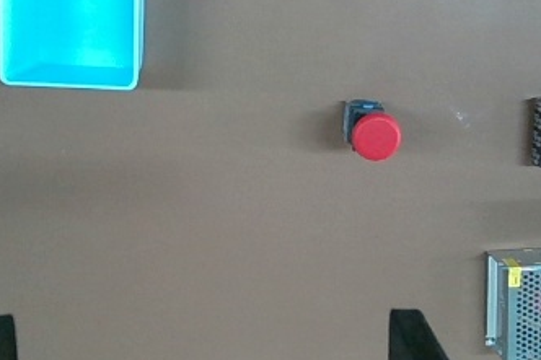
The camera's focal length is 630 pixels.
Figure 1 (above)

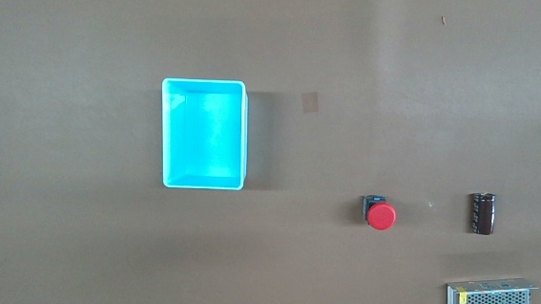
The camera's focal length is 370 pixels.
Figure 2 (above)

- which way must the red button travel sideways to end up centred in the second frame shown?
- Left
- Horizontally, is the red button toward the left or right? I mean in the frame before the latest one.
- Right
